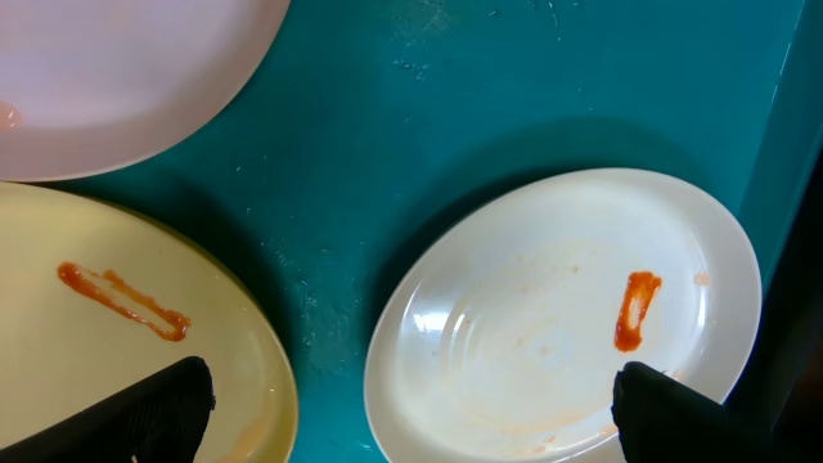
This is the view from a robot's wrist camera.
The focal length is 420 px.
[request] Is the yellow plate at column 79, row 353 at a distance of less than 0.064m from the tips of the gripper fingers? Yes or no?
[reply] No.
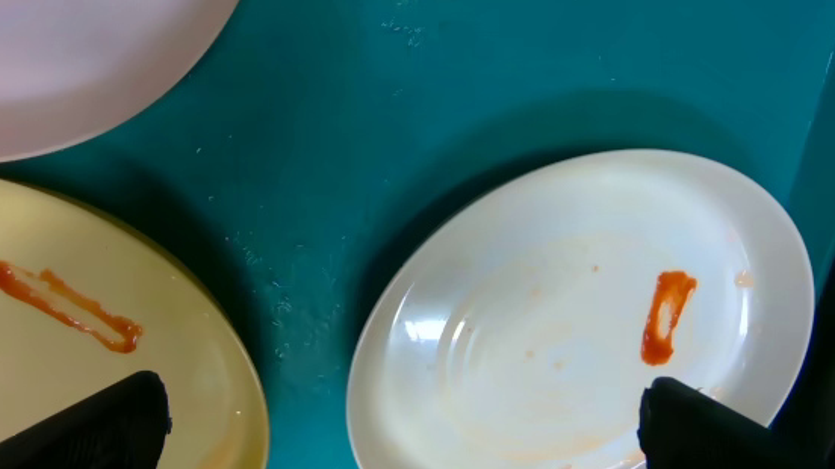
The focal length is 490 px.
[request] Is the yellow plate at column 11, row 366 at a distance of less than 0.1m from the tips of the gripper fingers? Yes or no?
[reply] No.
